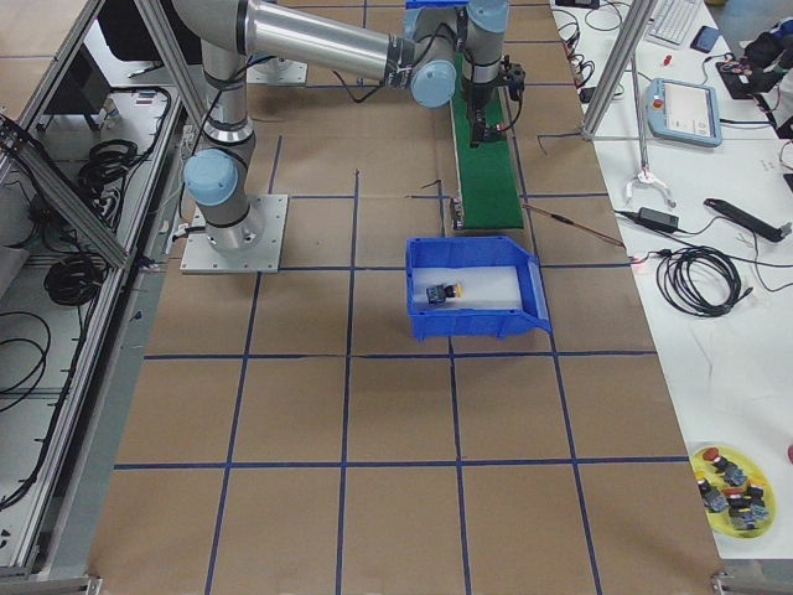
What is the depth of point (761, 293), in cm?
120.6
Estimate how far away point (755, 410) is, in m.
1.062
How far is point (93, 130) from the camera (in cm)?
236.9
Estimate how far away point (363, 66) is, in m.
0.767
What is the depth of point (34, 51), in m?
1.590
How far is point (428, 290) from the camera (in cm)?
109.1
